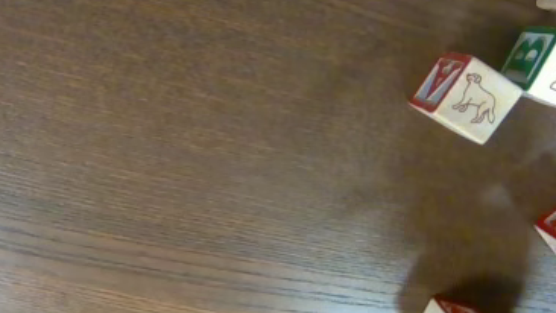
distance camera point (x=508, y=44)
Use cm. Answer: 26.2 cm
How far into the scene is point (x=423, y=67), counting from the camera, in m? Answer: 0.259 m
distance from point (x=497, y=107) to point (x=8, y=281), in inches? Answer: 10.5 in
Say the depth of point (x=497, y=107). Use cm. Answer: 23.7 cm
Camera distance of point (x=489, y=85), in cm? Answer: 23.4 cm
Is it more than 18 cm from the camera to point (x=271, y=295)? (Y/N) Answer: Y
